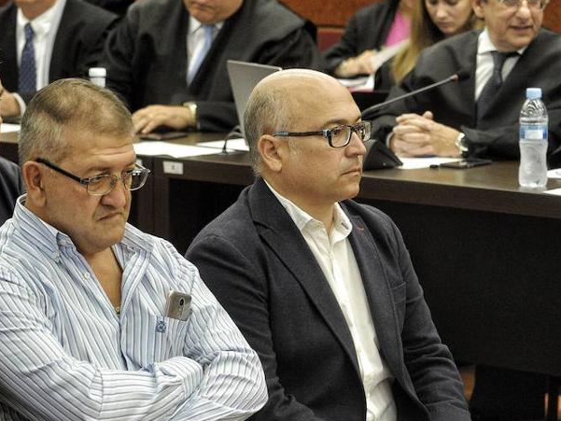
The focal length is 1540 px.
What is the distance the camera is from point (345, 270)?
8.52ft

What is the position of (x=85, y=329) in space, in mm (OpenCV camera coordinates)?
(-275, 168, 2158)

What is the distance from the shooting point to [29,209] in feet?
7.32

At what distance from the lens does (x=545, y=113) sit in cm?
364

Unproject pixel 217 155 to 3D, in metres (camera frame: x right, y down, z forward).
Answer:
(-0.16, -0.14, 3.93)

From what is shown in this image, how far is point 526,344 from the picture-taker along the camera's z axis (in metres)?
3.49

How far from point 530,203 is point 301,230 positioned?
88cm

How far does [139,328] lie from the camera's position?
221cm

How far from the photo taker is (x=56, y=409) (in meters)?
2.05

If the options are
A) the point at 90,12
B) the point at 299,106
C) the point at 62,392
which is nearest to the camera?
the point at 62,392

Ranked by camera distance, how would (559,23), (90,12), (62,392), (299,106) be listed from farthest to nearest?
1. (559,23)
2. (90,12)
3. (299,106)
4. (62,392)

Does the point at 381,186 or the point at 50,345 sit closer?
the point at 50,345

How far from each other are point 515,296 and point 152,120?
128 centimetres

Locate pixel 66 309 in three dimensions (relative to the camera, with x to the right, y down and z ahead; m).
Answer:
(-0.30, 0.14, 2.16)

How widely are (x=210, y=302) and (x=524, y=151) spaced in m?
1.35

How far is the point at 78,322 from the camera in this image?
84.9 inches

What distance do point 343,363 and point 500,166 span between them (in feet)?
4.55

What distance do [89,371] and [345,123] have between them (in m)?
0.70

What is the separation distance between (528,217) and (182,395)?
160cm

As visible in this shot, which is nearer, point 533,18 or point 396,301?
point 396,301

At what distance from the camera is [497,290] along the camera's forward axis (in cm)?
356

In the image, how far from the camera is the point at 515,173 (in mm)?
3637

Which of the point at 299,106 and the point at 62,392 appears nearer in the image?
the point at 62,392
